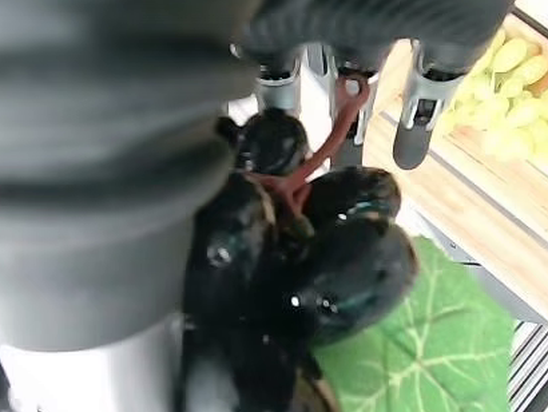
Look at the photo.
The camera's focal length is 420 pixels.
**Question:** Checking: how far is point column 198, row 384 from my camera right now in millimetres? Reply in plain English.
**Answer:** Roughly 79mm.

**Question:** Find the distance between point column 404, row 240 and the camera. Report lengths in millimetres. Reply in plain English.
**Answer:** Approximately 92mm.

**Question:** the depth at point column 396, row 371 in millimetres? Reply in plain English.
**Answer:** 106mm.

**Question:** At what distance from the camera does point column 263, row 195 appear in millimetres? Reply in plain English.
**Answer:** That's 91mm.

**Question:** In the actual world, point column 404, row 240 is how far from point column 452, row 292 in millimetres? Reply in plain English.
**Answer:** My estimate is 36mm.

